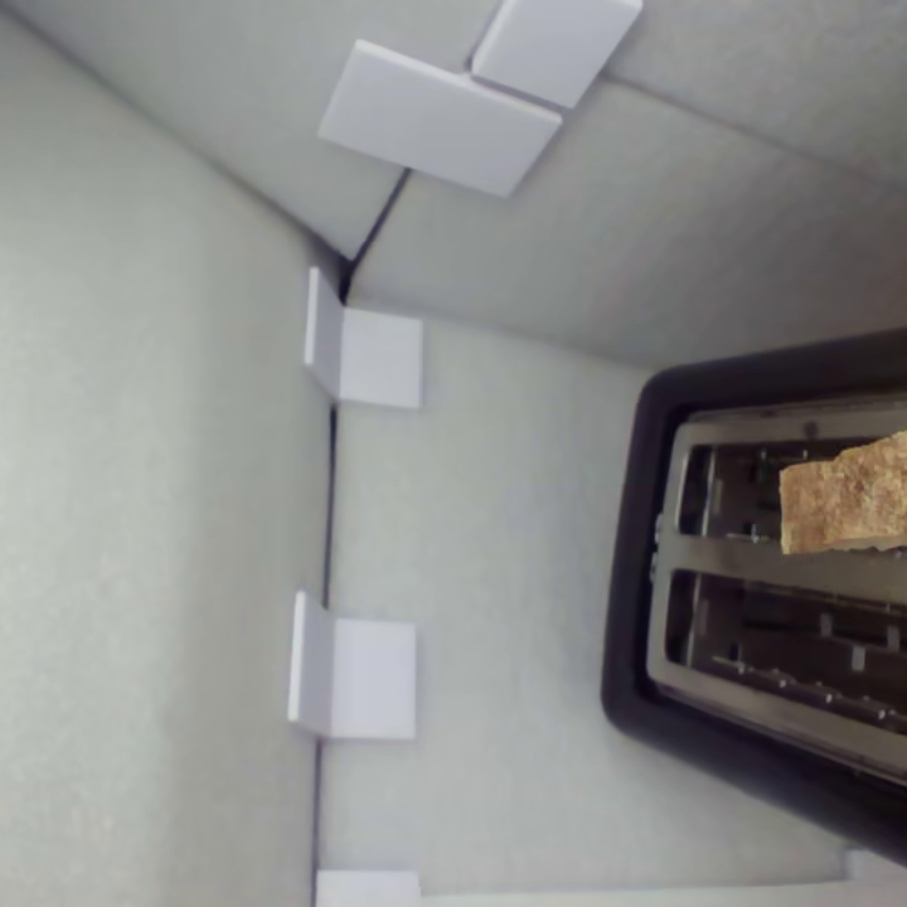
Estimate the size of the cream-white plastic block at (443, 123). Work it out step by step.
Real size ≈ 13.0 cm
Edge pixels: (335, 87), (539, 155)
Apparent size = sqrt((539 - 335)^2 + (155 - 87)^2) = 215 px
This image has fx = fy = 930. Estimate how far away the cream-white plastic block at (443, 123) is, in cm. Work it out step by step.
Depth = focal length * real size / apparent size = 930 * 13.0 / 215 = 56.2 cm
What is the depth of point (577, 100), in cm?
54.7
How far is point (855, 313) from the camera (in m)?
0.734
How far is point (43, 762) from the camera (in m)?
0.384
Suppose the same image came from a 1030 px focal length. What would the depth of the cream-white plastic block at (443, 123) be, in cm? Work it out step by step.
Depth = focal length * real size / apparent size = 1030 * 13.0 / 215 = 62.3 cm
